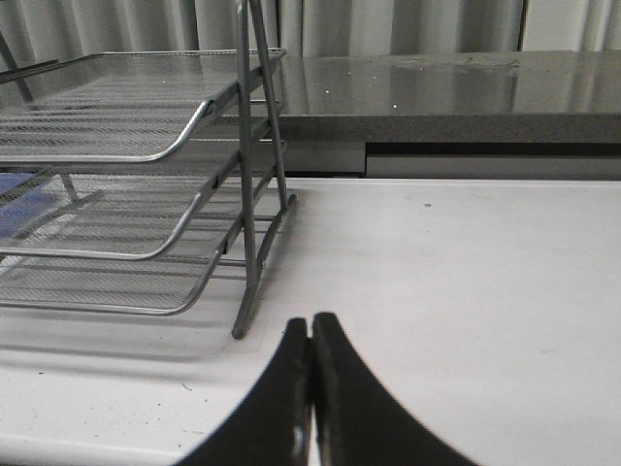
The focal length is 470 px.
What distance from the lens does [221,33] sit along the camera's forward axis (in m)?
1.243

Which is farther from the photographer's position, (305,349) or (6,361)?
(6,361)

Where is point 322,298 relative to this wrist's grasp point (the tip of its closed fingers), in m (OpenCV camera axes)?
(0.007, 0.037, 0.317)

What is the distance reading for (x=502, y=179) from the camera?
65.3 cm

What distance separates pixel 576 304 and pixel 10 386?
0.459 m

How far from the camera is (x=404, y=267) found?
18.68 inches

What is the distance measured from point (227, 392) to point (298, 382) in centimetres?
28.0

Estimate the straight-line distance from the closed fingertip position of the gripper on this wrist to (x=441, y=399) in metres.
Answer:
0.243

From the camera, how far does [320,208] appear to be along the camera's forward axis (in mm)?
607

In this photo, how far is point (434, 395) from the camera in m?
0.330

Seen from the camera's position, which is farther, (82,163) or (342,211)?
(342,211)

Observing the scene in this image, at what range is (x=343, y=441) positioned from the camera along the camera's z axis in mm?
66

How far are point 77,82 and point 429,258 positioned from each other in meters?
0.448

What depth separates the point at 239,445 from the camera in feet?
0.216

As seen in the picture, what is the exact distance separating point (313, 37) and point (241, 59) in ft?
2.918

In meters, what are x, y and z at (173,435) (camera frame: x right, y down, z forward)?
(-0.092, 0.138, 0.312)

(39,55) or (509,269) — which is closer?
(509,269)

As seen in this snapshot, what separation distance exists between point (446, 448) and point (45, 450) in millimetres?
334

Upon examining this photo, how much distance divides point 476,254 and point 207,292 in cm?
27.5

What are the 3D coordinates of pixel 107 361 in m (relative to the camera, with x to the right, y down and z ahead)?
(-0.162, 0.109, 0.376)

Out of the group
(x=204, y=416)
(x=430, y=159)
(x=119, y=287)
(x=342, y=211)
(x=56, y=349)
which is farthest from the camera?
(x=430, y=159)

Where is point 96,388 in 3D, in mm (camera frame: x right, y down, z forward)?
(-159, 122, 351)

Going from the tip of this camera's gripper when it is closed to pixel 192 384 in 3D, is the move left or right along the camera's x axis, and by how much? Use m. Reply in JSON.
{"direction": "left", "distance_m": 0.090}

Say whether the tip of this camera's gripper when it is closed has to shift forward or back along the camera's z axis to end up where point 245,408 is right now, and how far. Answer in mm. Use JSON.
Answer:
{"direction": "back", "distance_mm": 40}

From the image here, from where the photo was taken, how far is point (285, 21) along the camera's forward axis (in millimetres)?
1192

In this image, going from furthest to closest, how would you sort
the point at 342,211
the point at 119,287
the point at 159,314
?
the point at 342,211
the point at 119,287
the point at 159,314

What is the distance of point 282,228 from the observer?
0.560 meters
